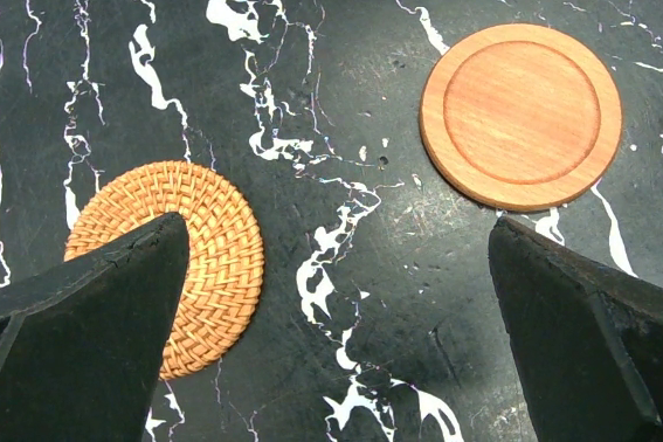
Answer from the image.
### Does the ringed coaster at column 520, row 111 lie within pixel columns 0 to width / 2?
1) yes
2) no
2) no

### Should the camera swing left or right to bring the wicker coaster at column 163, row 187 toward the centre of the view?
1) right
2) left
2) left

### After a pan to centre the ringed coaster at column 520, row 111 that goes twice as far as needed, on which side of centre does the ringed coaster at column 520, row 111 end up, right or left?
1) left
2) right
1) left

